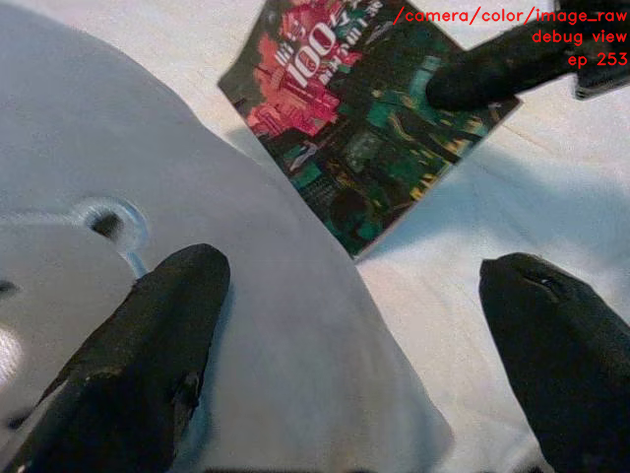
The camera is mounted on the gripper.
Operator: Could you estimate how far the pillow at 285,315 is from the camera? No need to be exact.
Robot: Around 13 centimetres
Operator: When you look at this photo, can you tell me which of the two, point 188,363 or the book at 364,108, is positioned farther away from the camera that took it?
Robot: The book at 364,108
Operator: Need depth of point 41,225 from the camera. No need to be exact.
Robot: Around 9 centimetres
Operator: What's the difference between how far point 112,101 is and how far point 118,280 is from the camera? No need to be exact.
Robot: Around 8 centimetres
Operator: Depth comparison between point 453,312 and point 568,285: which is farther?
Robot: Point 453,312
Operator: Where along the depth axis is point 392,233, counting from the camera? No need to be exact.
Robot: Around 30 centimetres
